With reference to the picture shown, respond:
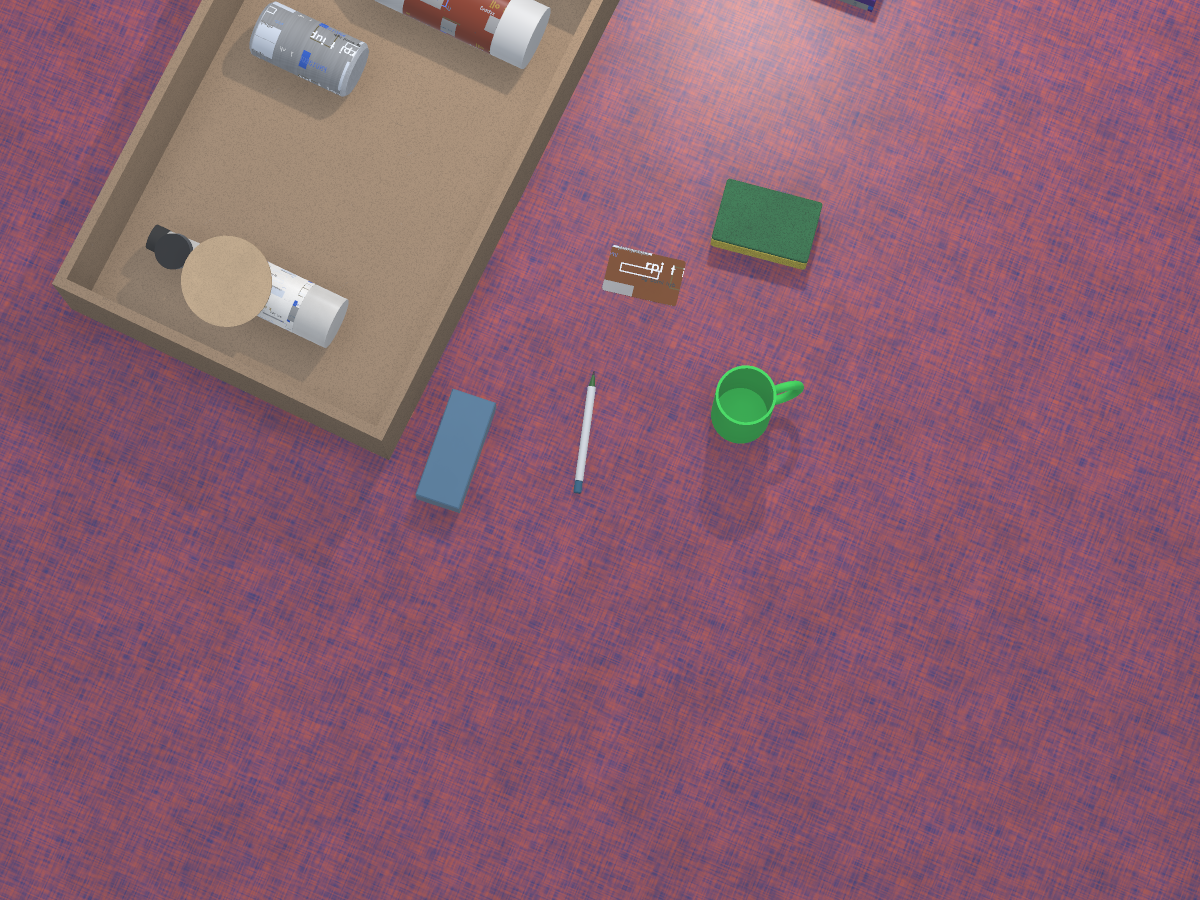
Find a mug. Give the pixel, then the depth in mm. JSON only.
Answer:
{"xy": [748, 403], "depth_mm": 3200}

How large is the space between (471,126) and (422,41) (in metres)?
0.116

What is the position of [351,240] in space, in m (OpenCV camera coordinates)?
(-0.281, -0.237, 3.231)

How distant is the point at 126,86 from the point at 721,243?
2.313 ft

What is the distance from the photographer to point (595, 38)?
3.239m

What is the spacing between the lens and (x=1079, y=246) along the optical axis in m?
3.239

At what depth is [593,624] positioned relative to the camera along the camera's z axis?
124.34 inches

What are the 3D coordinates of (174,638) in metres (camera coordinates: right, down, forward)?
(-0.470, 0.208, 3.152)

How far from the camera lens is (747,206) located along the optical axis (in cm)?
320.7

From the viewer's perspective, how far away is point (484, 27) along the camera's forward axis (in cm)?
320.5

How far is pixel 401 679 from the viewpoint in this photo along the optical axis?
314.6 cm

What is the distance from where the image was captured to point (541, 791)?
10.253ft

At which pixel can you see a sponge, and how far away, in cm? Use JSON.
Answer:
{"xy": [766, 224], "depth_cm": 320.3}

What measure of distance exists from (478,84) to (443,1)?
0.110m

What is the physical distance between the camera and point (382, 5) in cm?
328.1

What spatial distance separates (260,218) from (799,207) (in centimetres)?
61.0
